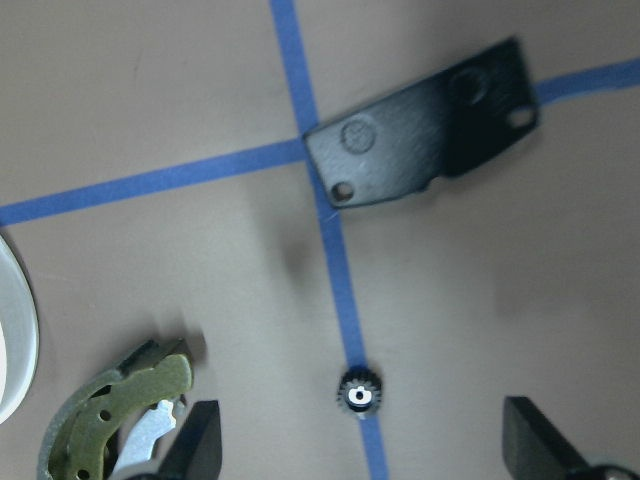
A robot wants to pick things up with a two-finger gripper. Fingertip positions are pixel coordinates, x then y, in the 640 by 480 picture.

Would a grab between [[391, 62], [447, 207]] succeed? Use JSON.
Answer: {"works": true}

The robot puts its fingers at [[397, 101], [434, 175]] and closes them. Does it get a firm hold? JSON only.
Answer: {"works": false, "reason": "too_narrow"}

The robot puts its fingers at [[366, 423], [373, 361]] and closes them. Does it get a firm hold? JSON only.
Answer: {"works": true}

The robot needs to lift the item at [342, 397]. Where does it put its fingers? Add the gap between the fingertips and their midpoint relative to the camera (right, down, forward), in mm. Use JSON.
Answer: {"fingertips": [[321, 401], [395, 379]], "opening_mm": 39, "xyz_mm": [17, 73, 226]}

